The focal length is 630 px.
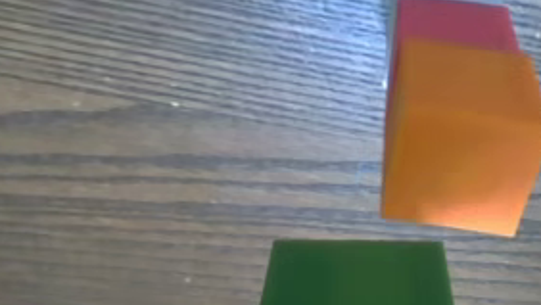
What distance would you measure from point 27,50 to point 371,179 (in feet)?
0.38

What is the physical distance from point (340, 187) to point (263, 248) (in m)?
0.04

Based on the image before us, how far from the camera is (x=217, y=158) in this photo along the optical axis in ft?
0.71

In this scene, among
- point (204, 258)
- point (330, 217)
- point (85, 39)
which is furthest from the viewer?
point (204, 258)

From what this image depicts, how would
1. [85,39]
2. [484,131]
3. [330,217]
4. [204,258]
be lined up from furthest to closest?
[204,258]
[330,217]
[85,39]
[484,131]

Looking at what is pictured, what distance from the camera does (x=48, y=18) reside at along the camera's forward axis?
19.6 centimetres

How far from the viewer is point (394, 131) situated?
4.37 inches

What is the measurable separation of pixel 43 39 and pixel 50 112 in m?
0.03

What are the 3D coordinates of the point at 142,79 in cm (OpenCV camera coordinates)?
(-3.9, -2.3, 20.3)

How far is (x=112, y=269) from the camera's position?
0.26 metres

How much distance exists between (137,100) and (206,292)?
9.1cm

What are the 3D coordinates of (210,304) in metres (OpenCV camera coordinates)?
(-0.024, 0.063, 0.264)

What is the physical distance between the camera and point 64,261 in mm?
262

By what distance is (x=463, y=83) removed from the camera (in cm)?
11.1

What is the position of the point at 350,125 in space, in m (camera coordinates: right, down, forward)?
(0.026, -0.009, 0.199)

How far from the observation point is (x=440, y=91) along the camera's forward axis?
0.11 m

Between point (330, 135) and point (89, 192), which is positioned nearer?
point (330, 135)

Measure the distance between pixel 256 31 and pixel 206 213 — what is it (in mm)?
77

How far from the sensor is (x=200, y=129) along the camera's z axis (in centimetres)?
21.0

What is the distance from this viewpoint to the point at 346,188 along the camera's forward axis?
214 mm

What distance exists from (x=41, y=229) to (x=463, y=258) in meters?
0.16

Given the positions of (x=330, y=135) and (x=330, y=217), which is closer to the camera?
(x=330, y=135)

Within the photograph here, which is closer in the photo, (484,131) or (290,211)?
(484,131)
